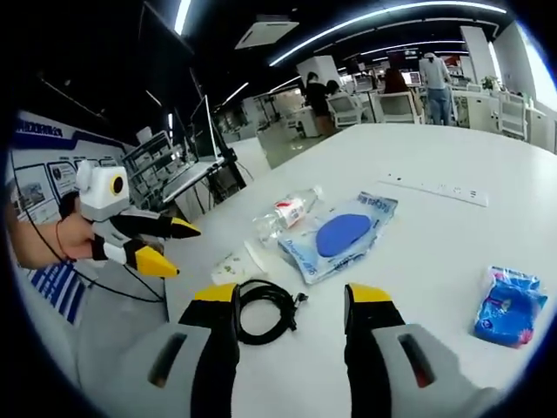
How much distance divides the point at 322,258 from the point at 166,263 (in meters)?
0.226

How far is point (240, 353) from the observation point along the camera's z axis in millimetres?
182

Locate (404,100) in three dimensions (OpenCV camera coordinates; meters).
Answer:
(1.229, -1.076, 1.436)

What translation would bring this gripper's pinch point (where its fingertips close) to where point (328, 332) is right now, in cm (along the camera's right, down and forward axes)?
(3.9, 10.5, 5.4)

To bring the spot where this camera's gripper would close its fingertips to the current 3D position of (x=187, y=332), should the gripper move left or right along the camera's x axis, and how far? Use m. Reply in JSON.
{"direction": "left", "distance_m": 0.049}

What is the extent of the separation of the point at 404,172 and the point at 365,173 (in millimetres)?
113

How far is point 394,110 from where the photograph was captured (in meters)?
1.636

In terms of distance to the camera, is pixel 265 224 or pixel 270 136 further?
pixel 270 136

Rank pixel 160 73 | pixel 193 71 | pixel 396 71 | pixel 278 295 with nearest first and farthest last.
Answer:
pixel 278 295, pixel 193 71, pixel 396 71, pixel 160 73

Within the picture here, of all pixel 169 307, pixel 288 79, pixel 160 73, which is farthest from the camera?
pixel 288 79

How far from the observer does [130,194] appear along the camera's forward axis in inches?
124.29

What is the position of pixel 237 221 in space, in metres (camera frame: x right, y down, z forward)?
(-0.143, 0.054, 0.503)

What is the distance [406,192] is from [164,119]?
5246 mm

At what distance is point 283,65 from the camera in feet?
14.403

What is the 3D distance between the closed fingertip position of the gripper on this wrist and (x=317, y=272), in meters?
0.145

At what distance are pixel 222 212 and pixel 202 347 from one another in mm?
580

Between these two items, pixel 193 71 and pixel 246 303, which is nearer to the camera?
pixel 246 303

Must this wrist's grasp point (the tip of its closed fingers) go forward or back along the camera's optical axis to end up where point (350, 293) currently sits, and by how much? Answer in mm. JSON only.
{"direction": "back", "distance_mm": 41}

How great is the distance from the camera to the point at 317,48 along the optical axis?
3.846 m

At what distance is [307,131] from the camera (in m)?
4.292

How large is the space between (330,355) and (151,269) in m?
0.218

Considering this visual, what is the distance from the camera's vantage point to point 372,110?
9.856 feet

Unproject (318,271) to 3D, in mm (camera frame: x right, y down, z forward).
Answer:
(45, 104, 261)

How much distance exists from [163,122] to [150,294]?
500.5 cm

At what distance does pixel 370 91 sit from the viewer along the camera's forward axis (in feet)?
8.887

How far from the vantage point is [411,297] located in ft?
0.564
